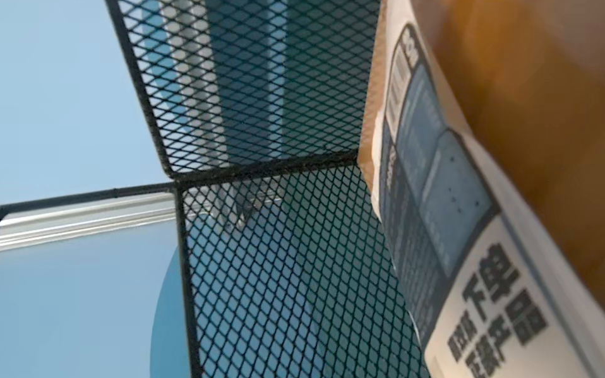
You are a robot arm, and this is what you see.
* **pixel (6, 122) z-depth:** 504 mm
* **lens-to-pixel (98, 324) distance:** 568 mm
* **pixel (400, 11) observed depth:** 128 mm
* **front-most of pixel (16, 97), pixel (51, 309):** pixel (16, 97)
